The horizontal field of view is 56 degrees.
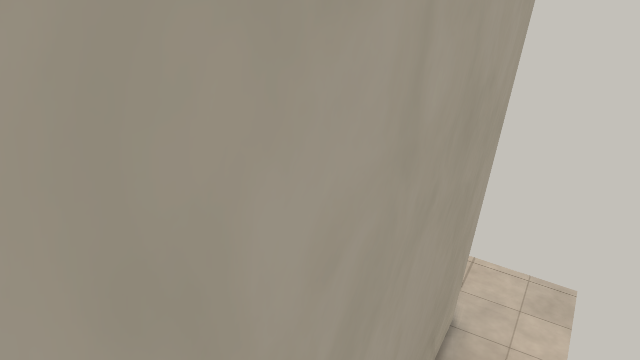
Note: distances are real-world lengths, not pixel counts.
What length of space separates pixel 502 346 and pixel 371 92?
2.377m

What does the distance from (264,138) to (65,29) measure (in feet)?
0.852

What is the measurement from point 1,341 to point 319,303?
0.564m

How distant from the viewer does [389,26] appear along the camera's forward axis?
0.796 metres

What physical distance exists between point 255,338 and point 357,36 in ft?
1.201

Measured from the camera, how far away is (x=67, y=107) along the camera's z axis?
0.330m

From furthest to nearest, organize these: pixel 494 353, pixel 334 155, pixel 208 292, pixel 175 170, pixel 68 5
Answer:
pixel 494 353 > pixel 334 155 > pixel 208 292 > pixel 175 170 > pixel 68 5

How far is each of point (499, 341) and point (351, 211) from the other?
228.4 cm

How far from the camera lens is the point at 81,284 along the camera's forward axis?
38.2 cm

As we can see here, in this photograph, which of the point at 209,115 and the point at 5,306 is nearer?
the point at 5,306

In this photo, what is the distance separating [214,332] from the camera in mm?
577

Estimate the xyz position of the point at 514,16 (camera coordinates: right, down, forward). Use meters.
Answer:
(0.614, -0.517, 1.895)

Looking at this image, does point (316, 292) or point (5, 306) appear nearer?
point (5, 306)

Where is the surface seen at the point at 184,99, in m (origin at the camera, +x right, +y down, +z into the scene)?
(-0.096, -0.057, 0.426)

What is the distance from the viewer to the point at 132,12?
0.355m

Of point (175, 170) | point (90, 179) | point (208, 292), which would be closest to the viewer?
point (90, 179)

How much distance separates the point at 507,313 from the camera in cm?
308.7

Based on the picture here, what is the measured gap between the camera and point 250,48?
0.489 meters

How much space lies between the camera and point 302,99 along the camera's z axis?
61.0 centimetres

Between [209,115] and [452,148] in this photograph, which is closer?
[209,115]

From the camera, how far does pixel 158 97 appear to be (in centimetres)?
39.9

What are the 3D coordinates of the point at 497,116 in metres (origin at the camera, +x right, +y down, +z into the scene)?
(0.668, -0.239, 2.256)

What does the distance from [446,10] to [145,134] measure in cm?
78.9
